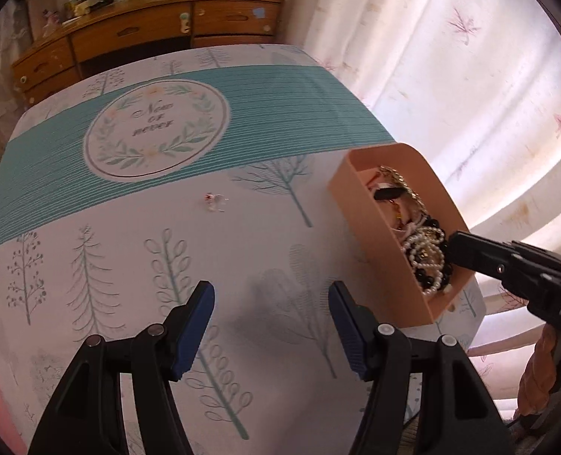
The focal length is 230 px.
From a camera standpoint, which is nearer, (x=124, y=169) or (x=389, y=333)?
(x=389, y=333)

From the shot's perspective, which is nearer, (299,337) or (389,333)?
(389,333)

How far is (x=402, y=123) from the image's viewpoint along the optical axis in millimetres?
384

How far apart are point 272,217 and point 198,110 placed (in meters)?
0.177

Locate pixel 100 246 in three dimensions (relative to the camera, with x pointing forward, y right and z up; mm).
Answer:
(160, -163, -19)

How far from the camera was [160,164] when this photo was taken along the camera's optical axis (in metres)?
0.209

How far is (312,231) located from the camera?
21.2 centimetres

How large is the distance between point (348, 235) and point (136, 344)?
0.200 metres

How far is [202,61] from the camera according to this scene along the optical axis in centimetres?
31.5

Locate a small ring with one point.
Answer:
(214, 202)

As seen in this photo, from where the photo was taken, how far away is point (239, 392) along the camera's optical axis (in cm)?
14.1

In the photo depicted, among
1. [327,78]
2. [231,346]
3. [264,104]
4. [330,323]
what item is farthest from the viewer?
[327,78]

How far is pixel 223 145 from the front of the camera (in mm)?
235

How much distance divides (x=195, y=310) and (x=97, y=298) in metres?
0.132

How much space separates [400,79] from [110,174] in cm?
49.3

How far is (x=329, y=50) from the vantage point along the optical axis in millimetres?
519

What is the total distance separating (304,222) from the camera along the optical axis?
0.215 meters

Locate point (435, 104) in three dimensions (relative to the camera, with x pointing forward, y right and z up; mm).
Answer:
(306, 289, 223)
